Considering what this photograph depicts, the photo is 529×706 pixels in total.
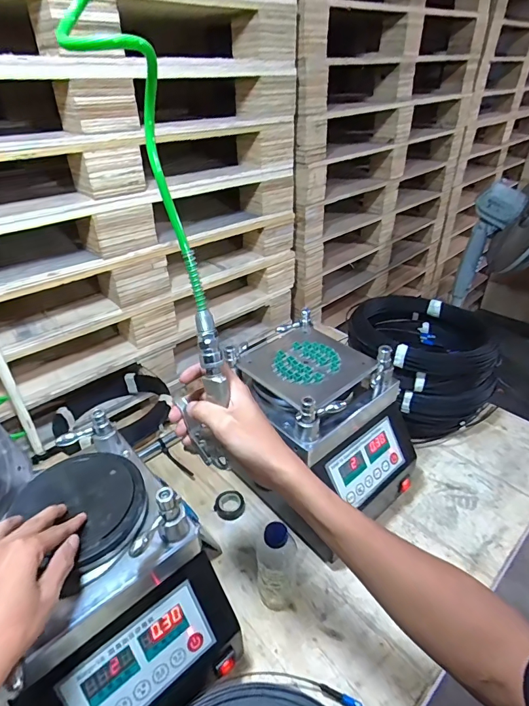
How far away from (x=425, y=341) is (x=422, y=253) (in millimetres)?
1055

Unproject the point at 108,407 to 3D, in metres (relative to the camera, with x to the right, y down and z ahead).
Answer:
(-0.399, 0.140, 1.044)

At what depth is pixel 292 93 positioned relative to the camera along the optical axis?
1.028 meters

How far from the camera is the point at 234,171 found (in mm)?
1091

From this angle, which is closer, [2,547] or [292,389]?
[2,547]

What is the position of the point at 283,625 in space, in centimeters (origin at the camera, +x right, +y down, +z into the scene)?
(2.7, 39.8, 59.7)

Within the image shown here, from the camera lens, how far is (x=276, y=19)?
3.020 ft

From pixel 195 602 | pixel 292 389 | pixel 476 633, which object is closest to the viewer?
pixel 476 633

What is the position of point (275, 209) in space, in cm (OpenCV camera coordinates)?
(3.2, -42.3, 121.0)

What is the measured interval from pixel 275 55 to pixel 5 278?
78.7cm

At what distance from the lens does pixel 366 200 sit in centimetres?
158.3

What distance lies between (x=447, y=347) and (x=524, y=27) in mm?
1487

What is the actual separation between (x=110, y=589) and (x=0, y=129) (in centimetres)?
119.1

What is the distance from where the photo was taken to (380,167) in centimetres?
146.7

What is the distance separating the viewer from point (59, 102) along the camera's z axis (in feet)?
2.597

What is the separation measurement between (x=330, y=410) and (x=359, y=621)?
12.55 inches

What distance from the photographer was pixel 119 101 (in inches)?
30.63

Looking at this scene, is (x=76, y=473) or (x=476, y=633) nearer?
(x=476, y=633)

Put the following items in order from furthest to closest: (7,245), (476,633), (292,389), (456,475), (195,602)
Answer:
(7,245)
(456,475)
(292,389)
(195,602)
(476,633)

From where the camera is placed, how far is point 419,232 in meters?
1.879

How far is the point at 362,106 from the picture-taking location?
4.546 feet

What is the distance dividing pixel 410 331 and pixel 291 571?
66.6cm

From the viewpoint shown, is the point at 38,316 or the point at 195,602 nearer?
the point at 195,602
